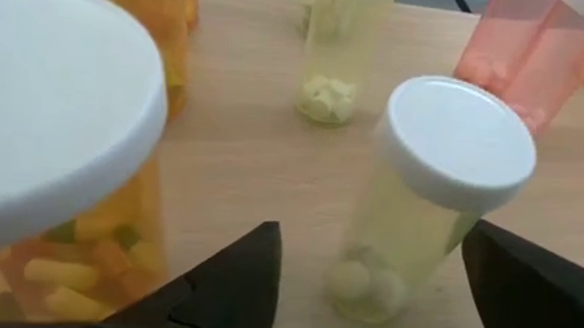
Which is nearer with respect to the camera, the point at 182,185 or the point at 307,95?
the point at 182,185

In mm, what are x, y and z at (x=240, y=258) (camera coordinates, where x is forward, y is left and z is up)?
(83, 10, -18)

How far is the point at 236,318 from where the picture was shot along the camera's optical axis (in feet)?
0.240

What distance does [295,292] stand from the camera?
0.368 feet

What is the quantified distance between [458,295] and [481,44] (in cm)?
10.4

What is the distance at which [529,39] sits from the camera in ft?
0.502

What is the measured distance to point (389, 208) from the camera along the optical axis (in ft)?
0.248

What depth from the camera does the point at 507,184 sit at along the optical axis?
62 mm

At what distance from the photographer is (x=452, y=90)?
0.241 feet

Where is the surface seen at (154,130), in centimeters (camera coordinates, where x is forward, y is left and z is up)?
(5.7, 1.8, 0.4)

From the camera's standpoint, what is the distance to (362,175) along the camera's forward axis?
141 millimetres

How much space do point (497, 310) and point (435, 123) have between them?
4.5 cm

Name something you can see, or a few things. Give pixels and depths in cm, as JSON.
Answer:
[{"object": "larger orange bottle", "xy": [24, 175], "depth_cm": 4.6}, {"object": "pale yellowish bottle", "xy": [415, 221], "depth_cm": 7.4}]

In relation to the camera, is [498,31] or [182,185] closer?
[182,185]

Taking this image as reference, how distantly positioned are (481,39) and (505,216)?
0.075 meters

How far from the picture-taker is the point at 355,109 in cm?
16.1

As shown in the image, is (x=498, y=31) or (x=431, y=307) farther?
(x=498, y=31)

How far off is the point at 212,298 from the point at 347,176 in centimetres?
8.0
